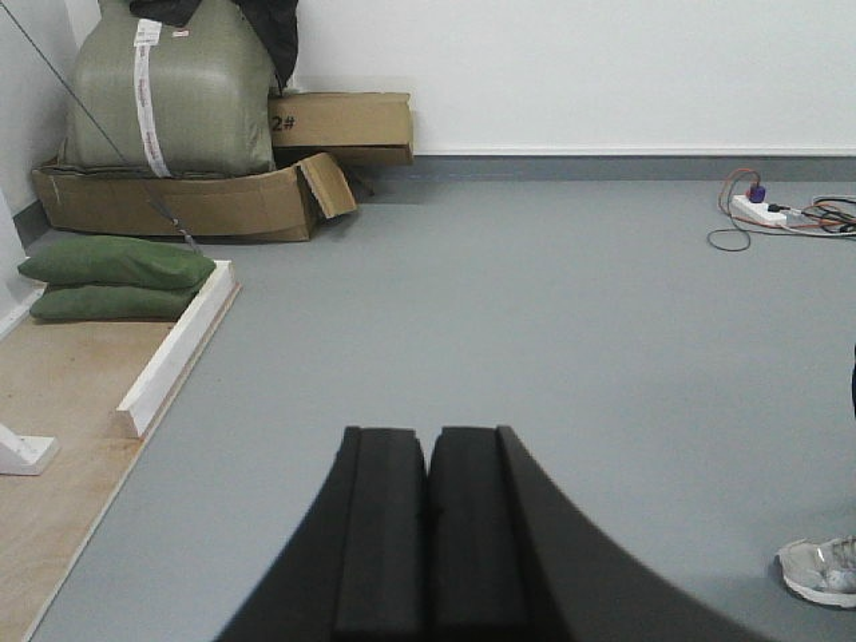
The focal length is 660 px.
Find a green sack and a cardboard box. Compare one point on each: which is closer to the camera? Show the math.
Green sack: pixel (82, 260), depth ≈ 176.0 cm
Cardboard box: pixel (364, 127), depth ≈ 229.3 cm
Depths: 176.0 < 229.3
Closer: green sack
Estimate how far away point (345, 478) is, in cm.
11.5
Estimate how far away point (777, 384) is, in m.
1.55
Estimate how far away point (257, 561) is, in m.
1.17
